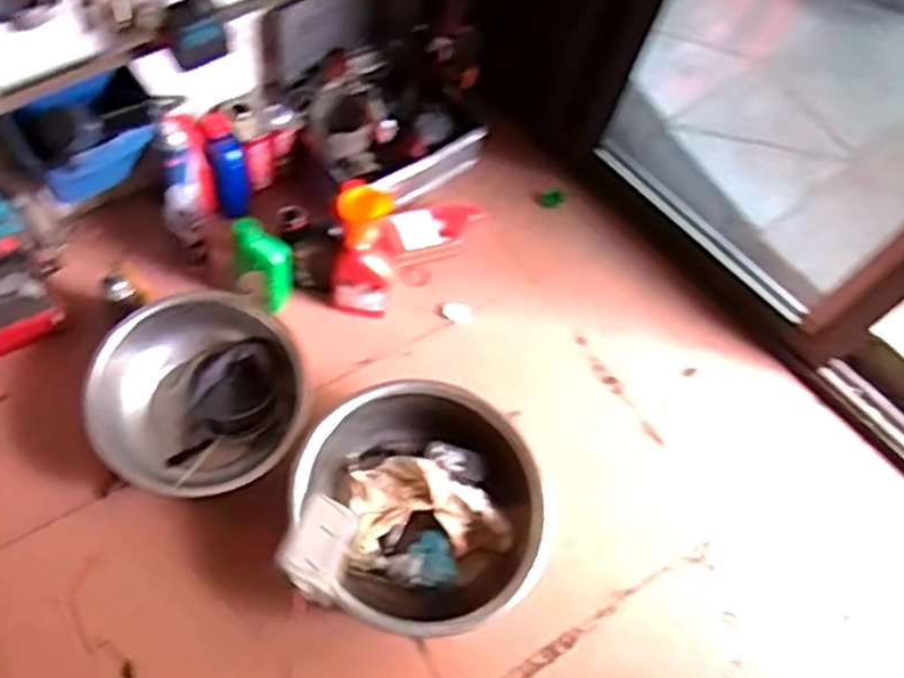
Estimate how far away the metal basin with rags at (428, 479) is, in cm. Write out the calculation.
Edges: (276, 552), (549, 552)
Actual span ≈ 45.7 cm
Apparent span = 549 − 276 = 273 px
Focal length ≈ 800 px
Distance = focal length × actual span ÷ apparent span = 800 × 45.7 ÷ 273 = 133.9 cm
